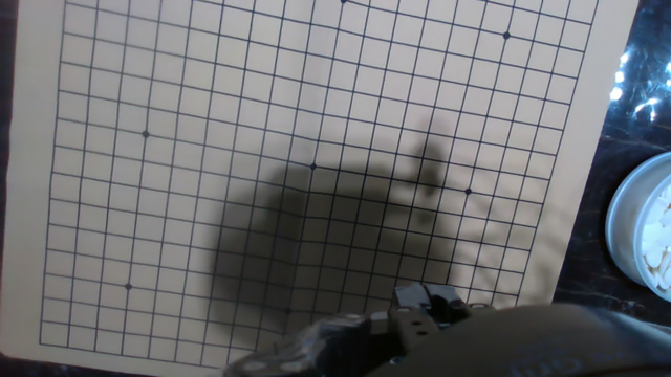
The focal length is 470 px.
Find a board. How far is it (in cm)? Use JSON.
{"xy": [262, 125], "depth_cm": 39.9}
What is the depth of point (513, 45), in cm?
39.9
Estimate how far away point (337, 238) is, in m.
0.425
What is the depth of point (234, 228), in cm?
41.6
